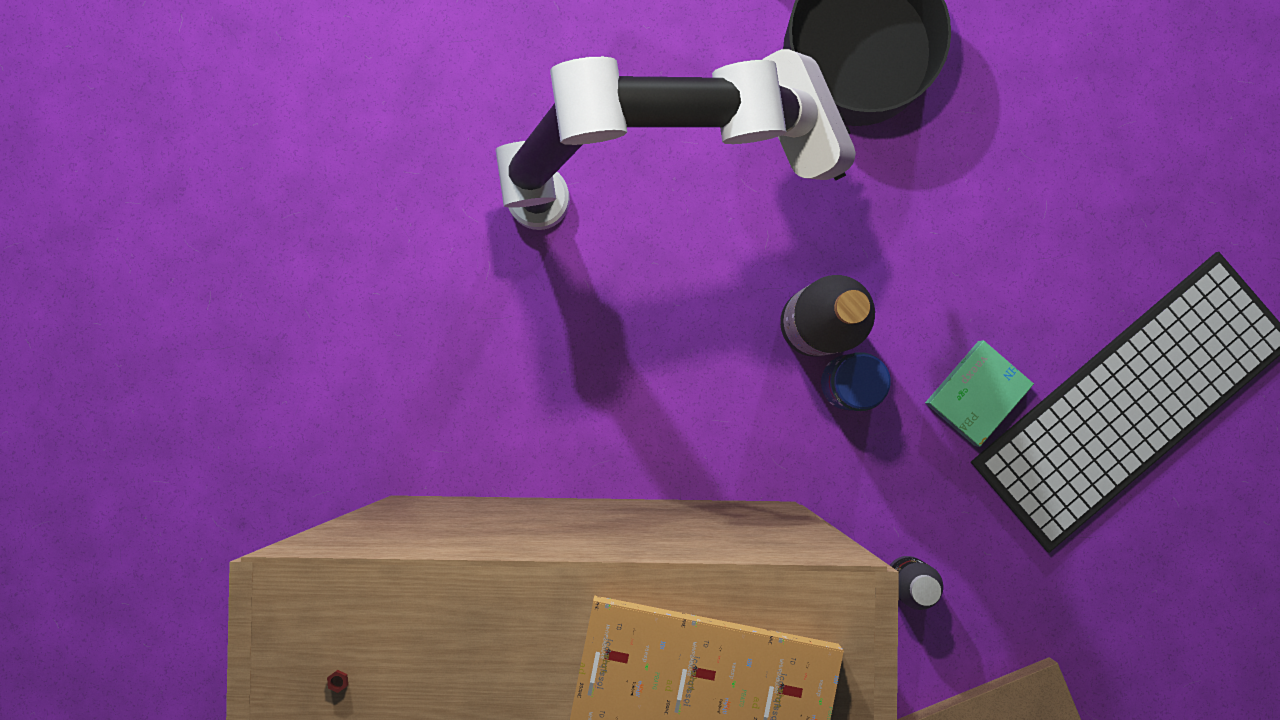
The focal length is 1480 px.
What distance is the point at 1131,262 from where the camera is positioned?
64.56 inches

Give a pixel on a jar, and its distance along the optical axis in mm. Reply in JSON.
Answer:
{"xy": [856, 381], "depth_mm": 1525}

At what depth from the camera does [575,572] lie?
3.356 feet

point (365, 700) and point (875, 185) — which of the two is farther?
point (875, 185)

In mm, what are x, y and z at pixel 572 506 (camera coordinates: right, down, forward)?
(-69, 150, 1516)

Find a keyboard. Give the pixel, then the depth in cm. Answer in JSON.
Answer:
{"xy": [1132, 402], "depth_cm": 161.9}

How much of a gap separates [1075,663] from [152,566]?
3.358ft

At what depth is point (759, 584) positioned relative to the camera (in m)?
1.02

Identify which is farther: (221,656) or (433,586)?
(221,656)

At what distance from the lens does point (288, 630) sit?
1.02m

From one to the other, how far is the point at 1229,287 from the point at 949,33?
422mm

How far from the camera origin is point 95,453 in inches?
64.42

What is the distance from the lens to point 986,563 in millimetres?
1633

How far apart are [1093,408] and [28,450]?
1174 mm

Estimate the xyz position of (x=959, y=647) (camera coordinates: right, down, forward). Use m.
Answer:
(0.352, 0.317, 1.631)

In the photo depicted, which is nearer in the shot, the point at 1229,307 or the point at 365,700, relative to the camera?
the point at 365,700

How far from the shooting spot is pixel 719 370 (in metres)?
1.64

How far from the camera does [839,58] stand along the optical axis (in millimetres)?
1641

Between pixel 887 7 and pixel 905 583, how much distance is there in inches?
24.89
